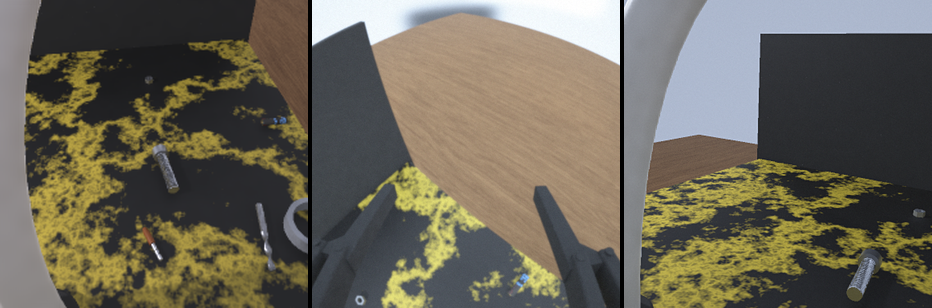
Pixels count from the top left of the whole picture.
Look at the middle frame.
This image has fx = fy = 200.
Q1. What distance separates point (610,122) from the camera? In centimetres, please. Answer in a sentence.
A1. Seen from the camera, point (610,122) lies at a depth of 189 centimetres.

Q2. What distance separates point (529,70) from the camera? In centimetres, please. Answer in a sentence.
A2. Seen from the camera, point (529,70) lies at a depth of 253 centimetres.

Q3. What distance separates the battery at pixel (518,285) from the camera? In centimetres, please. Answer in a sentence.
A3. Seen from the camera, the battery at pixel (518,285) lies at a depth of 32 centimetres.

Q4. What distance separates the nut at pixel (358,300) from the camera? In centimetres, please. Answer in a sentence.
A4. Seen from the camera, the nut at pixel (358,300) lies at a depth of 31 centimetres.

